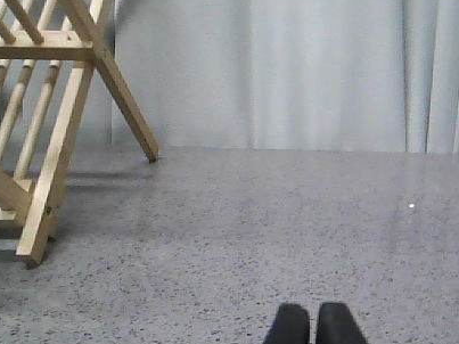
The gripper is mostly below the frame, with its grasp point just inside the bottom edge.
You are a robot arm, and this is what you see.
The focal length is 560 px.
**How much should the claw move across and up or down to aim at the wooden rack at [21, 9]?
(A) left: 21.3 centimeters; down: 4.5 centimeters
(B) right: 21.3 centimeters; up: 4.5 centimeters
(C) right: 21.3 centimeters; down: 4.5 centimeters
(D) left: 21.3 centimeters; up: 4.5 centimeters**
D

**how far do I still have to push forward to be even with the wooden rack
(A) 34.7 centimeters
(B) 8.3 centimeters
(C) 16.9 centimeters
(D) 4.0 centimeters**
A

